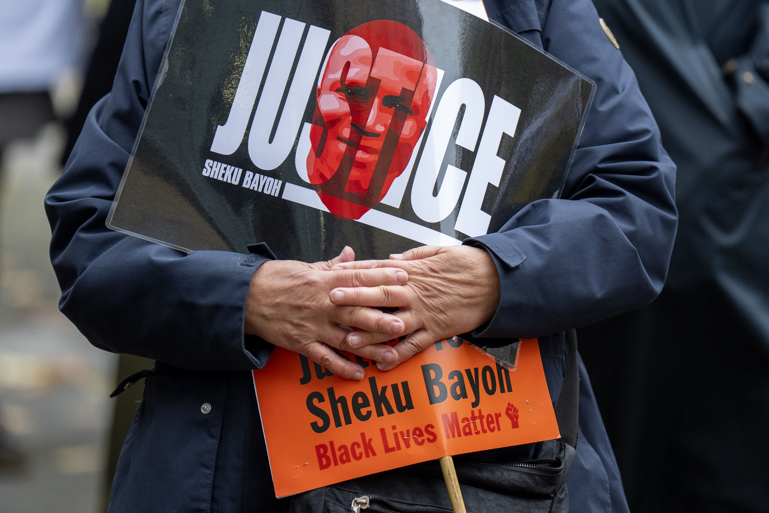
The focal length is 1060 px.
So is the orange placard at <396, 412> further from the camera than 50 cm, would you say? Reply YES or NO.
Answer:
YES
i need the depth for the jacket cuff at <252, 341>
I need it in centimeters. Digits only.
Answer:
108.4
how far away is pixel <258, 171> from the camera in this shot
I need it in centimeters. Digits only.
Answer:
106.7
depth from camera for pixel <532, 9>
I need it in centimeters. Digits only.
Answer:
120.4
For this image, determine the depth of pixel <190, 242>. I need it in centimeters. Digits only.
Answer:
106.3
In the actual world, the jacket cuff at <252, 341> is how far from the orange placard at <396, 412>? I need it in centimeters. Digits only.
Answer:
16.5
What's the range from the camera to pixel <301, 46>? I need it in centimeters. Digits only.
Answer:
107.1
